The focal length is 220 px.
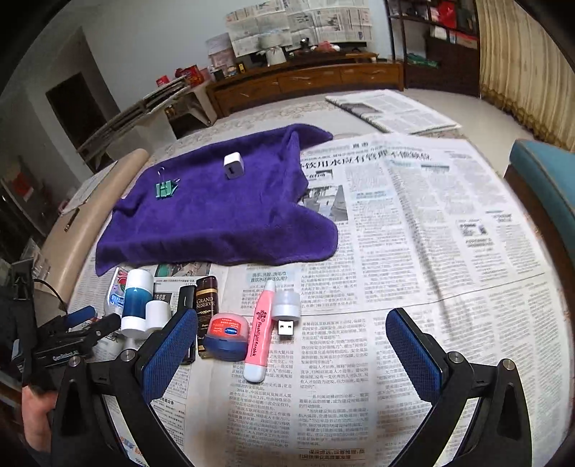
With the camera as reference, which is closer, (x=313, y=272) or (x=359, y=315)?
(x=359, y=315)

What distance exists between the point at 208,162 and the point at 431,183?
0.353 metres

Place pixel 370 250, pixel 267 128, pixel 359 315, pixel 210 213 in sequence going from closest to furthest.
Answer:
pixel 359 315, pixel 370 250, pixel 210 213, pixel 267 128

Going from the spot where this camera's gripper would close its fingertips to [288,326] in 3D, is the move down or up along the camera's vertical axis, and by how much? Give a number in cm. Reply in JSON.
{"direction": "down", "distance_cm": 2.5}

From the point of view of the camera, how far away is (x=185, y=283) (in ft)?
0.722

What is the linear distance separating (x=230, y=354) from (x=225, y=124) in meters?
0.551

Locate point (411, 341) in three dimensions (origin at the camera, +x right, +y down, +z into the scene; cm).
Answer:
(5.1, 4.1, 7.8)

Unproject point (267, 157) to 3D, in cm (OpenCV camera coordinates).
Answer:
(-3.7, -13.5, 32.0)

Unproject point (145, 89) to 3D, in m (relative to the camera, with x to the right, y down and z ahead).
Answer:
(-1.739, -1.858, 1.706)

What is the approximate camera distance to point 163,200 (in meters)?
0.330

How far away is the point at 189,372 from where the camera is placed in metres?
0.161

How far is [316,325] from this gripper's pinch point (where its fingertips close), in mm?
51

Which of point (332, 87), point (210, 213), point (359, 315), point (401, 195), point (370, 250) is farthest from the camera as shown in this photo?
point (332, 87)

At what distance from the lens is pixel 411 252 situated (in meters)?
0.184

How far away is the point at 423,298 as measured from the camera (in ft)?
0.513

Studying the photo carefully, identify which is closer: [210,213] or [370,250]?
[370,250]

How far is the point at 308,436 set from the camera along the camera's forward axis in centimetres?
11.6

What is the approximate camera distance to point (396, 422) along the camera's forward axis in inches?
4.18

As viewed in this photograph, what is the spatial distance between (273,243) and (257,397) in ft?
0.432

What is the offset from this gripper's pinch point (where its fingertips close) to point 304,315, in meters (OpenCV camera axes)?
(0.009, 0.021, 0.045)

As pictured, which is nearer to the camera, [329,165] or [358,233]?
[358,233]

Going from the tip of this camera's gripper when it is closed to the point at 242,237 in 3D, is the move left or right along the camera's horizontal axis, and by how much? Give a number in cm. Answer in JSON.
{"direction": "left", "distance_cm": 4.5}

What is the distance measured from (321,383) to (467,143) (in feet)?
1.366

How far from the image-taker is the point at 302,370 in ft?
0.487

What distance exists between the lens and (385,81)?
146.0cm

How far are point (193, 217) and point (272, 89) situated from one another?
1910 millimetres

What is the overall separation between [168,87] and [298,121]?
142.2 centimetres
